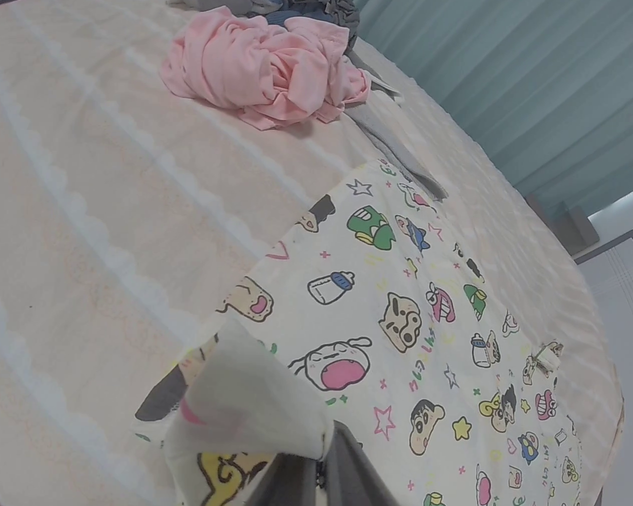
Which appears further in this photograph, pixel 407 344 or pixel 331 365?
pixel 407 344

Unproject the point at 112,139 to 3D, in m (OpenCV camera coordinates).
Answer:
(-0.162, -0.097, 0.170)

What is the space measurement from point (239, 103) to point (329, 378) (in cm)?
26.6

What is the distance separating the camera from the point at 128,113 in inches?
7.51

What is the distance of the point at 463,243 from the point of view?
31.7cm

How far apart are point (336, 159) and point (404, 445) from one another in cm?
28.7

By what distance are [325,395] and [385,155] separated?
34.9 cm

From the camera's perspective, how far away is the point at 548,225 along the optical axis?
1.18m

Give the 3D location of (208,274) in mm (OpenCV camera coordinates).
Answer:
(-69, 12, 157)

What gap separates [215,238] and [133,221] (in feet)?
0.18

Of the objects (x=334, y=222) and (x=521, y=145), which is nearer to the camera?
(x=334, y=222)

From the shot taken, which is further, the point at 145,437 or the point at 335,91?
the point at 335,91

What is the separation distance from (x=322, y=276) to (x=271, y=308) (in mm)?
47

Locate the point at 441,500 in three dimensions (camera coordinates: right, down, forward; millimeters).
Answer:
(100, 191, 133)

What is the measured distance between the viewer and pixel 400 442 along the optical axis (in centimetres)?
14.3

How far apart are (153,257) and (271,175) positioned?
0.13 meters

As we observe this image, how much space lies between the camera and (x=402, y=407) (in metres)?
0.16

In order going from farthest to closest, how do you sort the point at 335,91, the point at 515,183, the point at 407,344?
the point at 515,183, the point at 335,91, the point at 407,344

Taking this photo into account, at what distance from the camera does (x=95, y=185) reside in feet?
0.48

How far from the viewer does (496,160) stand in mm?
1260

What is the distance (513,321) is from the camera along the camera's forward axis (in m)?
0.29

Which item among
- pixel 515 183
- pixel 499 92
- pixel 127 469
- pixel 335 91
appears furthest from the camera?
pixel 515 183

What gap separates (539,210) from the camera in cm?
124.7
